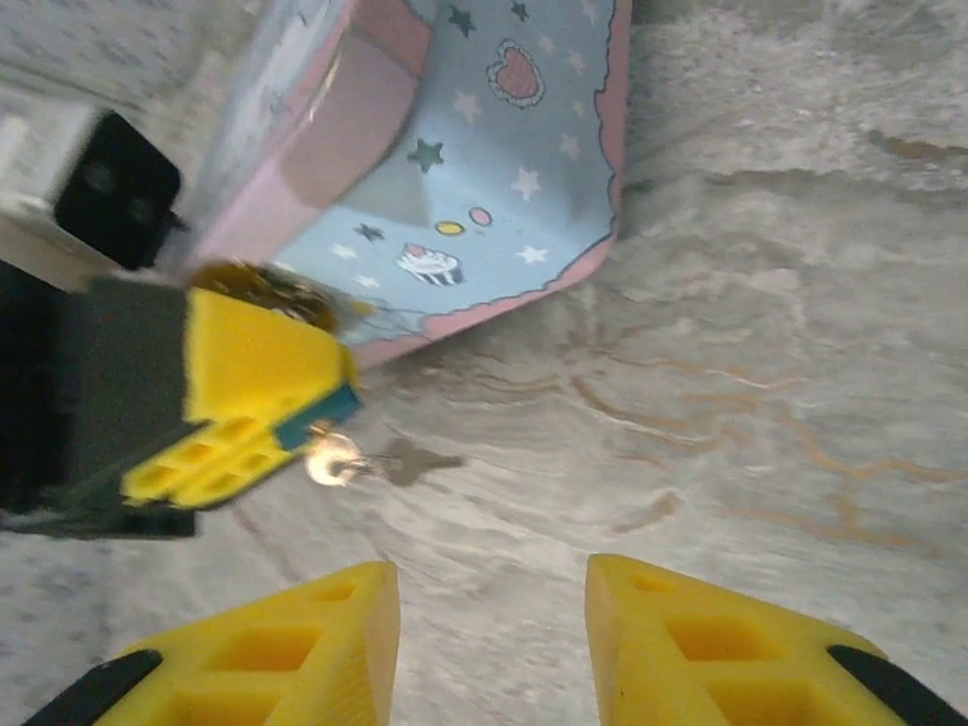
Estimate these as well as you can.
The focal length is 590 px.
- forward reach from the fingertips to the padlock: 93mm.
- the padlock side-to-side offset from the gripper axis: Left: 66mm.
